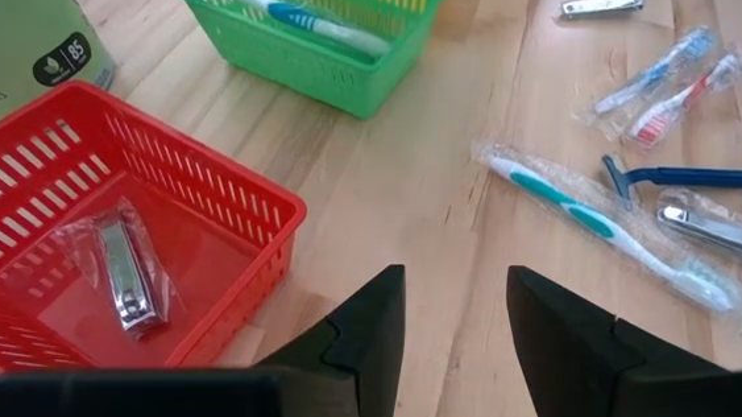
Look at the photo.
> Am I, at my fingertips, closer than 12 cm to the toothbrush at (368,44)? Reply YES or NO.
NO
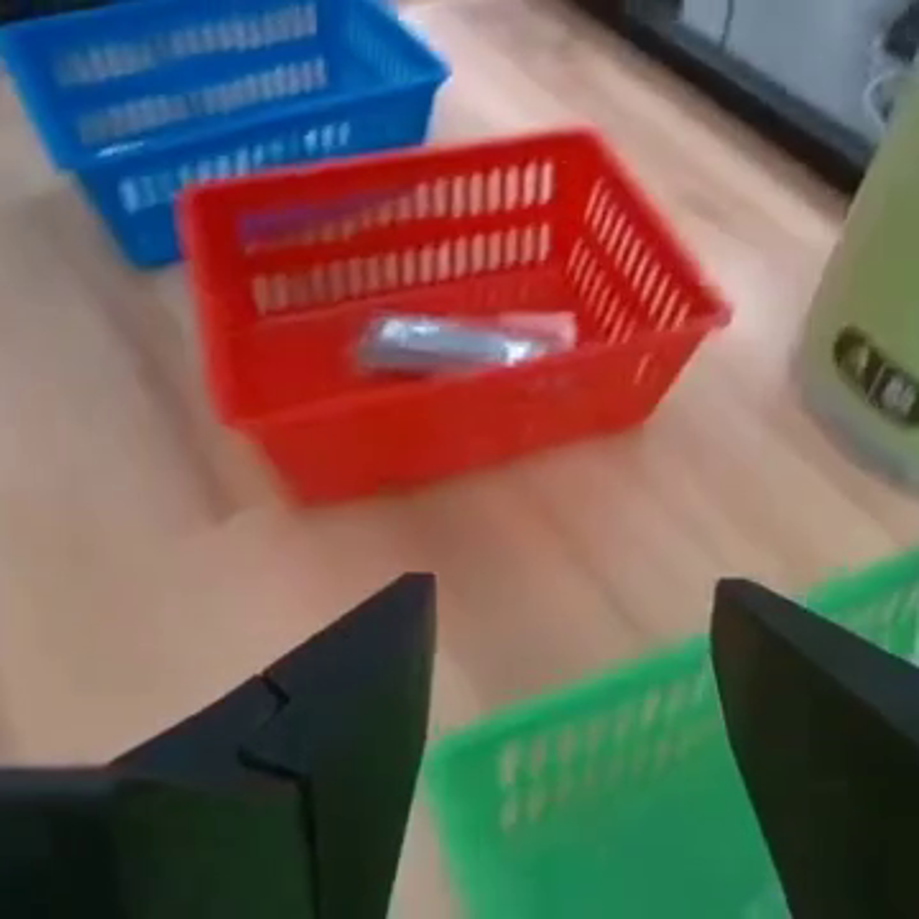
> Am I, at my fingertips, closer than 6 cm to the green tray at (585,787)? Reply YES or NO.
NO
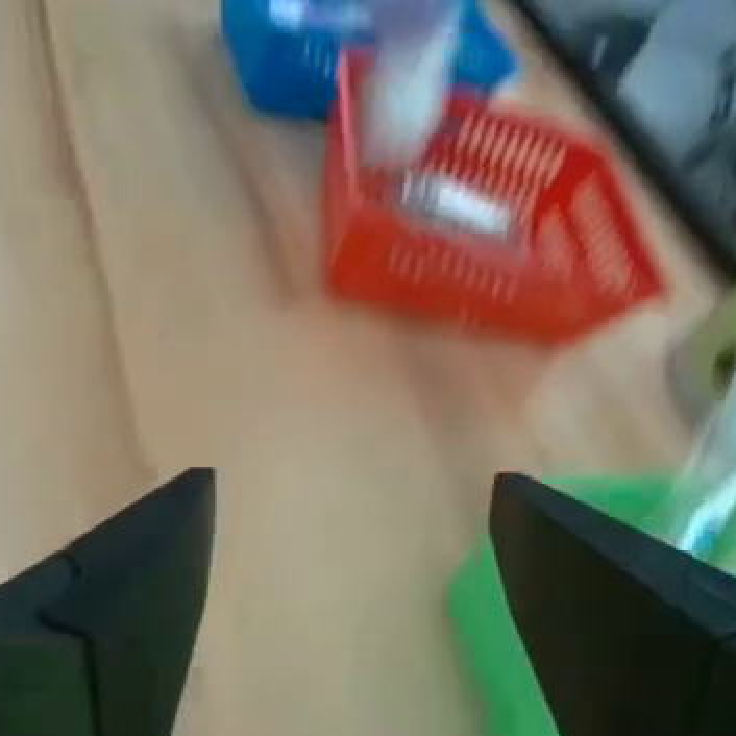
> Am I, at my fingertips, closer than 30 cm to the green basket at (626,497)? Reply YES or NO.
YES
